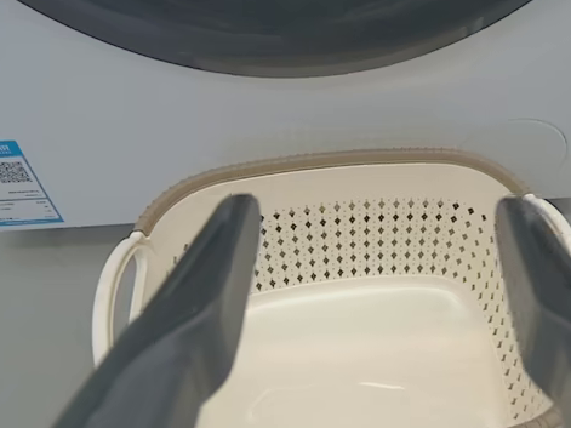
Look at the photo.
| point <135, 123> camera depth | 18.7 inches |
| direct distance point <296, 3>–point <192, 163> | 7.8 inches |
| point <91, 135> camera depth | 19.2 inches |
| d_depth(point <7, 338>, point <218, 173>) | 3.6 inches |
